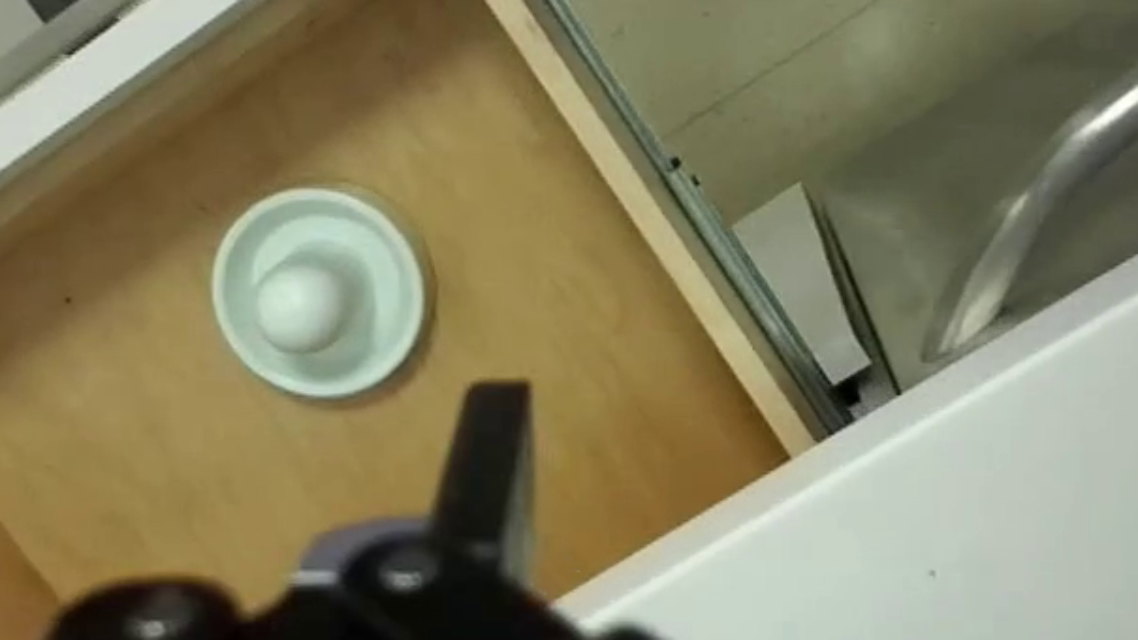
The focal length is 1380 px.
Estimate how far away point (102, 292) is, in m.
0.665
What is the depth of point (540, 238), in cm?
65.2
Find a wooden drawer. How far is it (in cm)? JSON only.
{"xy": [0, 413], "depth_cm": 68.0}
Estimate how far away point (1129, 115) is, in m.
0.541
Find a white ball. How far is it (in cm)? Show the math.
Position in the image: (301, 296)
Endpoints: (256, 305), (350, 305)
Apparent span = 350 - 256 = 94 px
Actual span ≈ 4.3 cm
Distance = focal length * actual span / apparent span = 1380 * 4.3 / 94 = 63.1 cm
